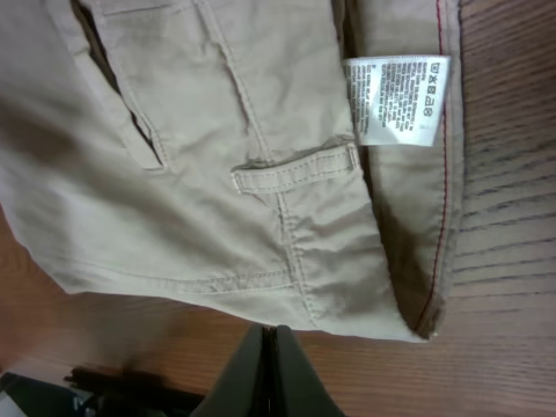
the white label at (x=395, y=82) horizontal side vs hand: right
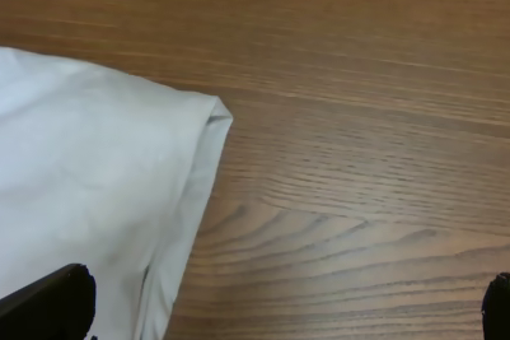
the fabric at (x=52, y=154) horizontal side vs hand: left
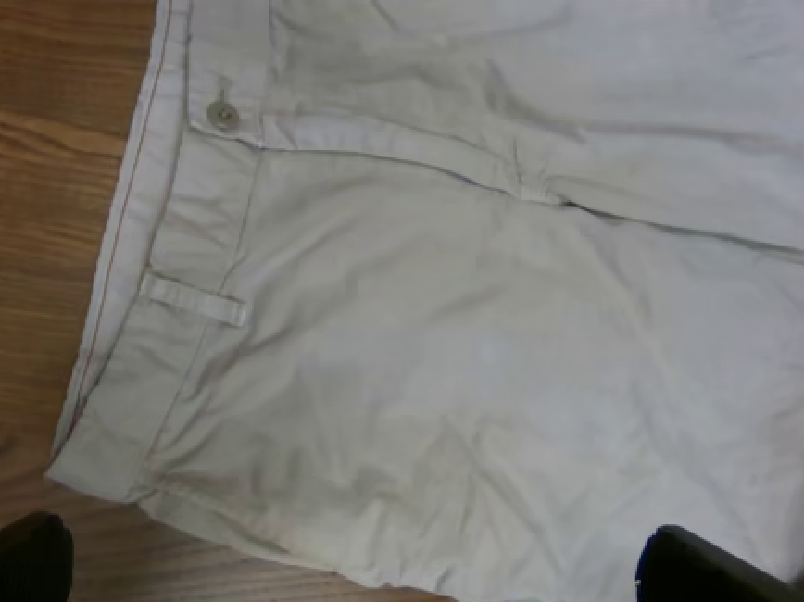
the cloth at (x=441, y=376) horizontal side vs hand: right
